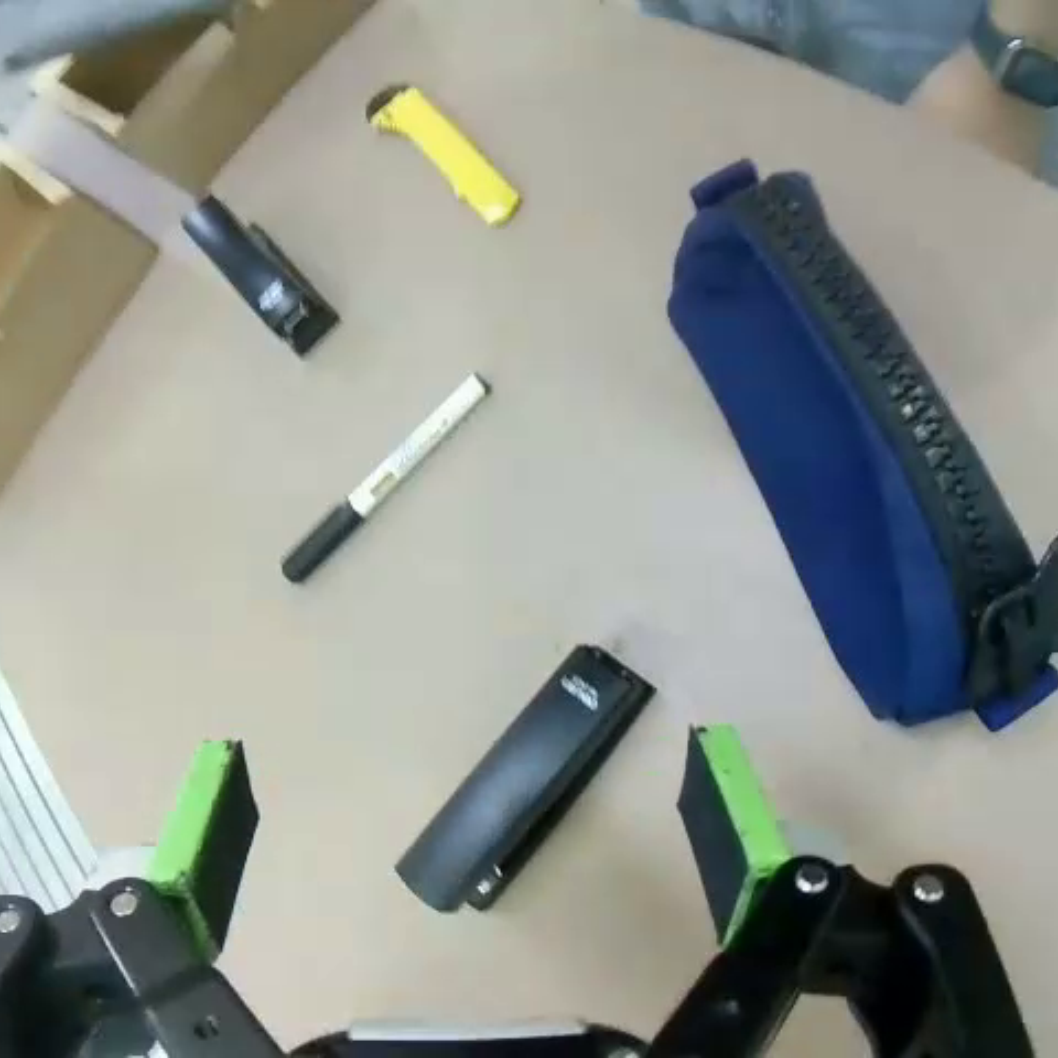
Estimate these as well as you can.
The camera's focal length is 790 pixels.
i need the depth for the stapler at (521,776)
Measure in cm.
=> About 28.1 cm.
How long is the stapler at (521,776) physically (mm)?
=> About 117 mm.
